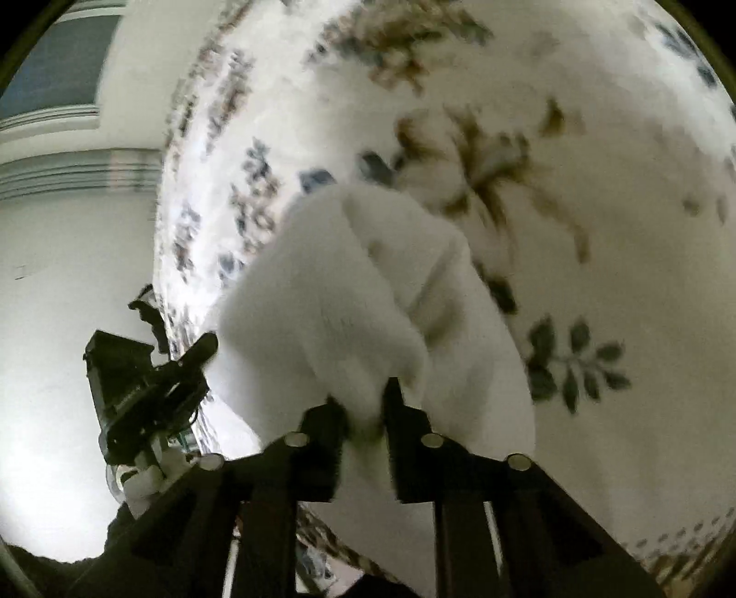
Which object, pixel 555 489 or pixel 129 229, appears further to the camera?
pixel 129 229

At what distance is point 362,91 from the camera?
0.156m

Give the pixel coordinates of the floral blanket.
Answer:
(598, 183)

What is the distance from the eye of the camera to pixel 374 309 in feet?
0.361

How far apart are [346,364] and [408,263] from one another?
0.169ft

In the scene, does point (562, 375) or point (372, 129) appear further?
point (372, 129)

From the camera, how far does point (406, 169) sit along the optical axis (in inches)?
5.81

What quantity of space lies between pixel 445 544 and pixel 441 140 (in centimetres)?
16.8

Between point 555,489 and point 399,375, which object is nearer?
point 555,489

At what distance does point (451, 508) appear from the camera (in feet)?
0.158

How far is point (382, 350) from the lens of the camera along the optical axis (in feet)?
0.359

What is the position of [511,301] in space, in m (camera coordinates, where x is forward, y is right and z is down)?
(0.120, 0.068, -0.004)

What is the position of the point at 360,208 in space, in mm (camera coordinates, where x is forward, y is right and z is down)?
(129, -3, -49)

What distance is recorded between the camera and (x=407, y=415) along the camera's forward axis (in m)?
0.087

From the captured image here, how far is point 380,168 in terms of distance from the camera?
0.518ft

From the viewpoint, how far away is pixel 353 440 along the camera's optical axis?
105mm

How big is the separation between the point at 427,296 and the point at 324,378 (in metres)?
0.056

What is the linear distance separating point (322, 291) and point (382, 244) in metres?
0.036
